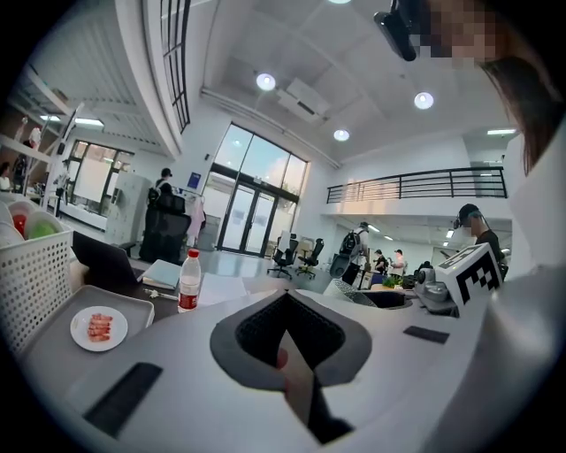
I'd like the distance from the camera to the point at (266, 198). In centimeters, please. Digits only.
468.1
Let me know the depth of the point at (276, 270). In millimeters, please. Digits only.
3220
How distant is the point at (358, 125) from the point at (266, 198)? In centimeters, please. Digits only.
425.5
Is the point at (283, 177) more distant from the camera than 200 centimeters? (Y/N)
Y
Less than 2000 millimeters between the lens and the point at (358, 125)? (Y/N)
N
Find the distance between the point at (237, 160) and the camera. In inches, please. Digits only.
156.7
